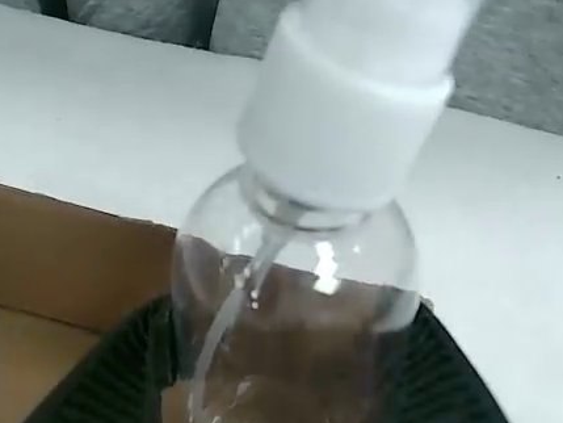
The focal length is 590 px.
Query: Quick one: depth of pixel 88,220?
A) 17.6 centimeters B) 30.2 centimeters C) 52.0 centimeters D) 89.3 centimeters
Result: A) 17.6 centimeters
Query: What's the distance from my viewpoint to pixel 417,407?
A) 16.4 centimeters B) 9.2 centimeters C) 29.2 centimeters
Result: B) 9.2 centimeters
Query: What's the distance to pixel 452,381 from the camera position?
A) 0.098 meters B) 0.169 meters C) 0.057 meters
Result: A) 0.098 meters
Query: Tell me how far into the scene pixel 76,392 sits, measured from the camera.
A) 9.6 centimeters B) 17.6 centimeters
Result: A) 9.6 centimeters
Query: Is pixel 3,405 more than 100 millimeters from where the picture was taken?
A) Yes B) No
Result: A) Yes
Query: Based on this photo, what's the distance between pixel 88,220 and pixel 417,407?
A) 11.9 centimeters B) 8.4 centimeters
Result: A) 11.9 centimeters
